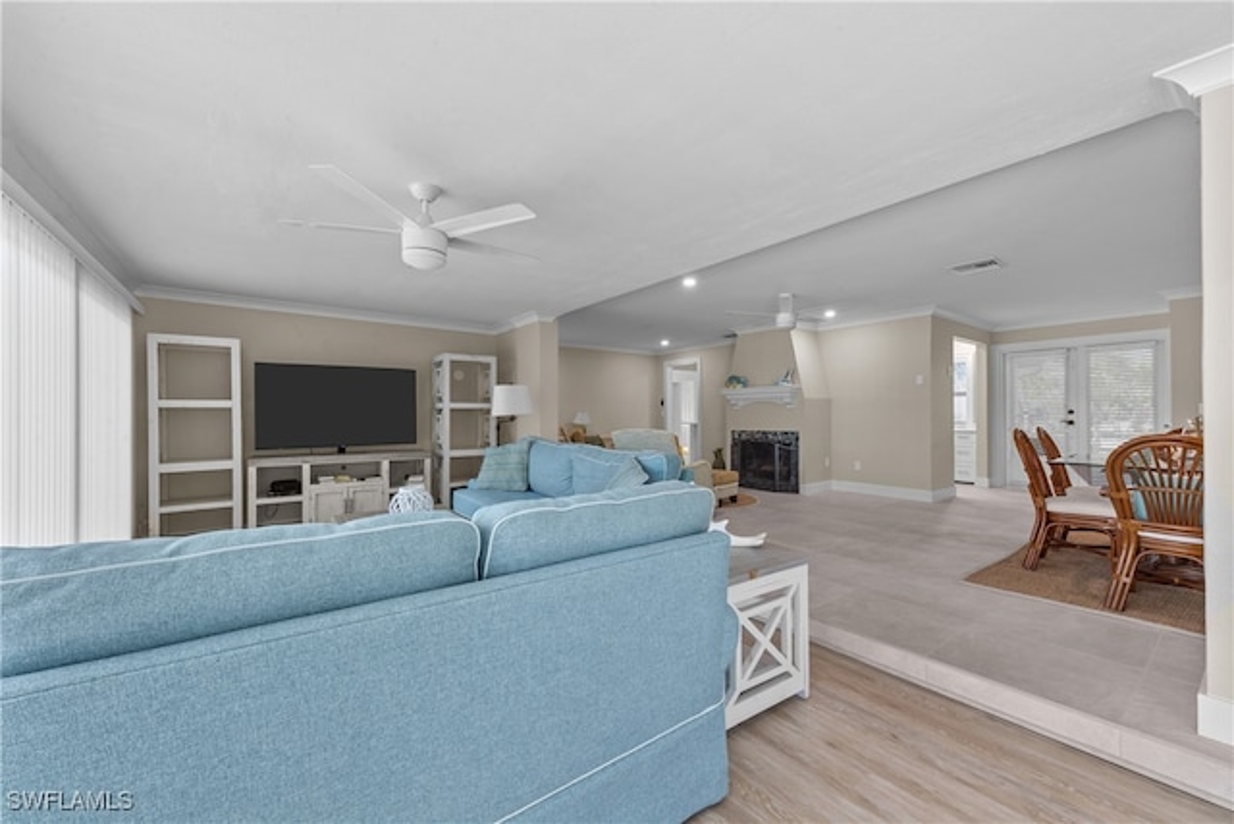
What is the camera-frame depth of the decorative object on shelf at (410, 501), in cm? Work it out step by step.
Opposite edges: (388, 503), (434, 502)
Physical span across the line of sight ~ 30.3 cm
Span in pixels = sqrt((434 - 388)**2 + (503 - 502)**2) = 46 px
Focal length ~ 520 px
Depth = focal length * physical span / span in pixels = 520 * 30.3 / 46 = 342.5 cm
